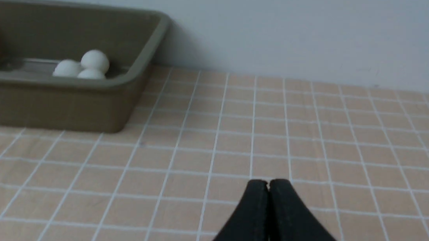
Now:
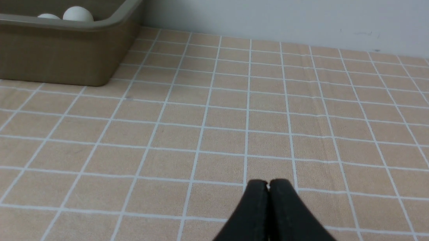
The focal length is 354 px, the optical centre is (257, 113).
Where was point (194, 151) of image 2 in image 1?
[202, 201]
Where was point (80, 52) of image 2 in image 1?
[98, 106]
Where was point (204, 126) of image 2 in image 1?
[211, 174]
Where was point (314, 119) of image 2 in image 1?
[313, 164]
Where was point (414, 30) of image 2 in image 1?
[411, 68]
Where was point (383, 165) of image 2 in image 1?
[376, 212]
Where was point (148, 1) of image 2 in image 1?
[159, 43]
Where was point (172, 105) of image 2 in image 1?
[181, 151]
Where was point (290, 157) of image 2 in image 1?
hidden
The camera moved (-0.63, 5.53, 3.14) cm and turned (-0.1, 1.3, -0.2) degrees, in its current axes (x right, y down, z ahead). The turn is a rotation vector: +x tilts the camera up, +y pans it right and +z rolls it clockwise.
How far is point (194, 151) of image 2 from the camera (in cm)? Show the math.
In image 1: (202, 201)
Lens distortion: small
Without the rotation = (202, 201) rotated by (0.1, -1.3, 0.2) degrees = (193, 200)
Shift in y = 200 - 151 = 49 px
Pixels from centre = 200 - 113 = 87 px
Depth = (focal length * move down - pixels from centre * move ahead) / shift = (354 * 5.53 - 87 * 3.14) / 49 = (1957.62 - 273.18) / 49 = 1684.44 / 49 = 34.4 cm
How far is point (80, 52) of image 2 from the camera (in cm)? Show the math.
In image 1: (98, 106)
Lens distortion: small
Without the rotation = (98, 106) rotated by (0.1, -1.3, 0.2) degrees = (88, 105)
Shift in y = 105 - 52 = 53 px
Pixels from centre = 105 - 113 = -8 px
Depth = (focal length * move down - pixels from centre * move ahead) / shift = (354 * 5.53 - (-8) * 3.14) / 53 = (1957.62 - (-25.12)) / 53 = 1982.74 / 53 = 37.4 cm
